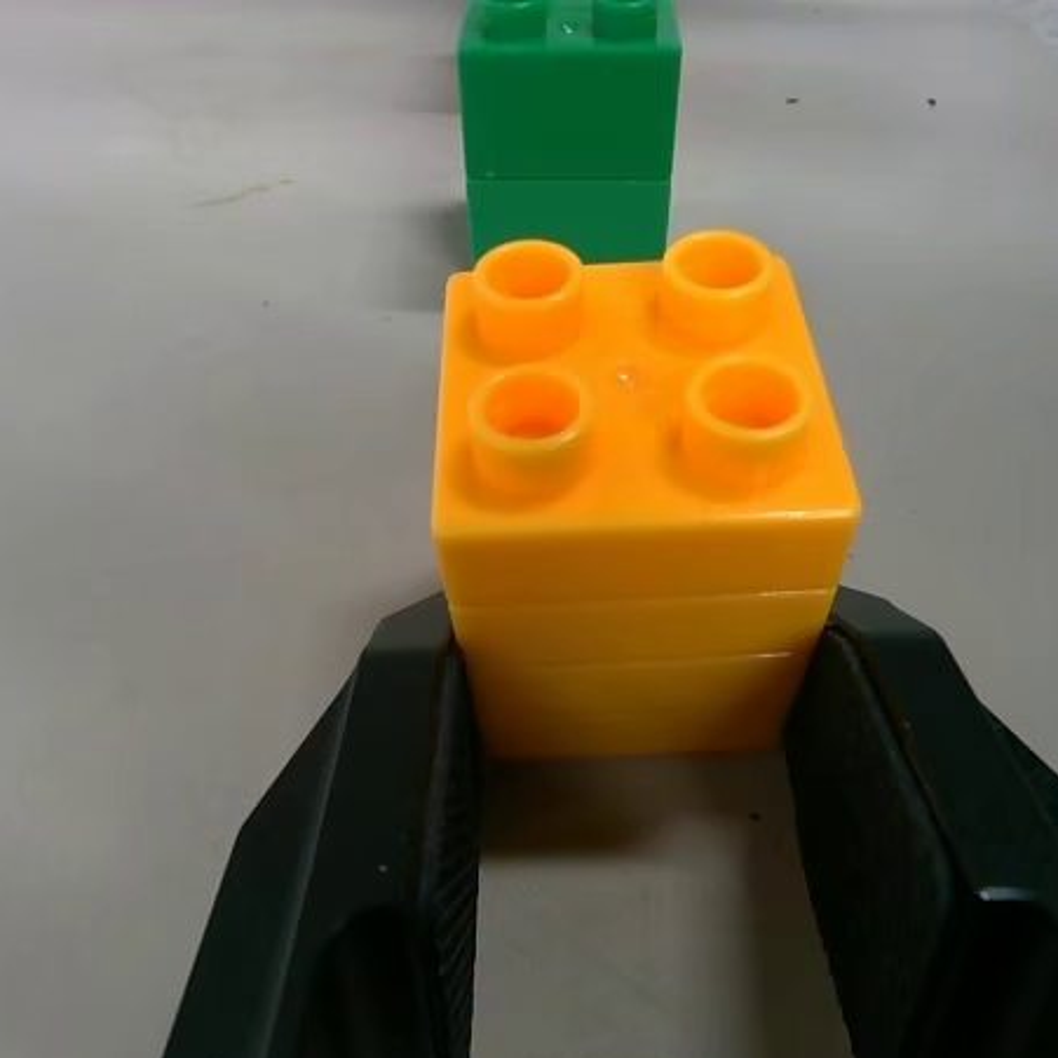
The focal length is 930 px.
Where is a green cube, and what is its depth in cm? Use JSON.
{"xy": [571, 116], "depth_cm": 12.9}
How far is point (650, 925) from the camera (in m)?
0.086
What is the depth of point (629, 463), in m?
0.075
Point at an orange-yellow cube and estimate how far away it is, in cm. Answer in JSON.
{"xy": [636, 468], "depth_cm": 7.5}
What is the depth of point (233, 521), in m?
0.122
